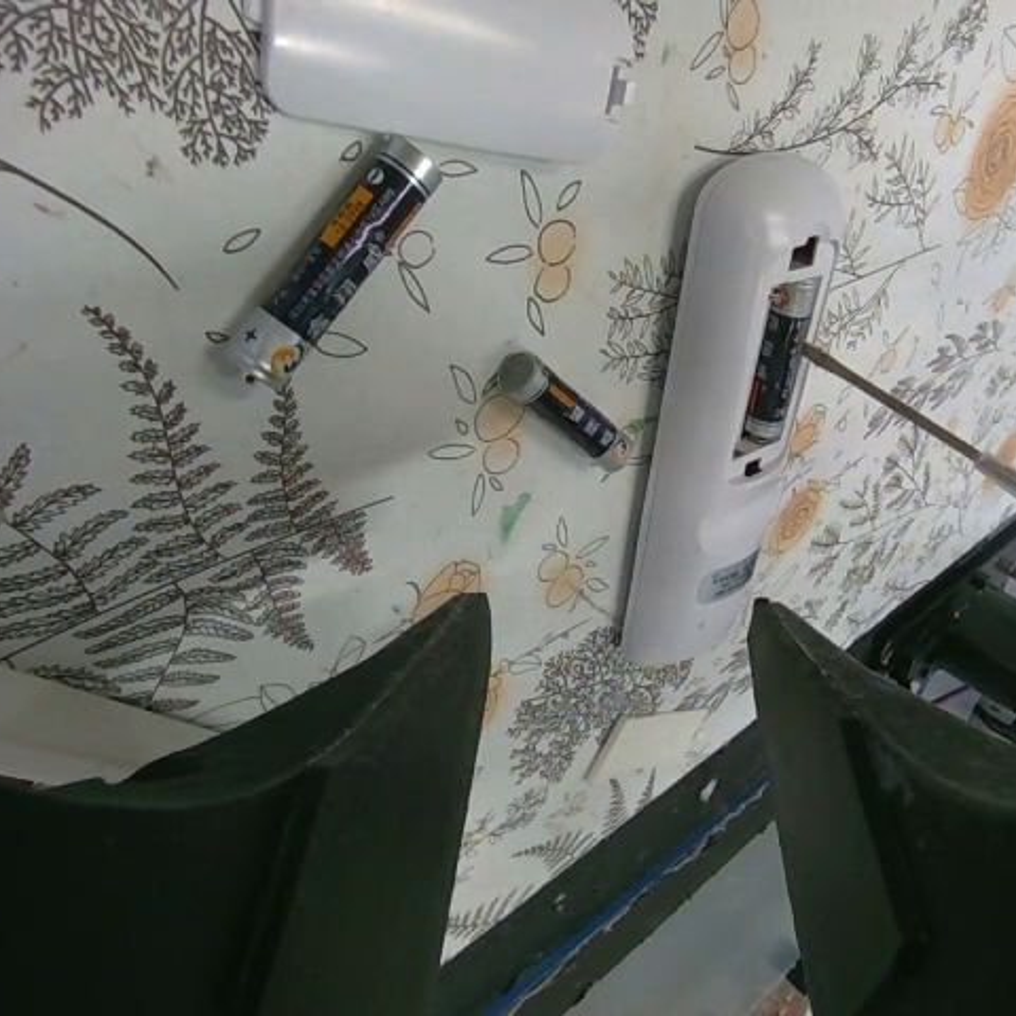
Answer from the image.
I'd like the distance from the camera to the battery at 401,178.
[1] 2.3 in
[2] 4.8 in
[2]
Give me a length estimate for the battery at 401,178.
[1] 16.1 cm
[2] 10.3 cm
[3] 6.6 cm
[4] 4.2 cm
[4]
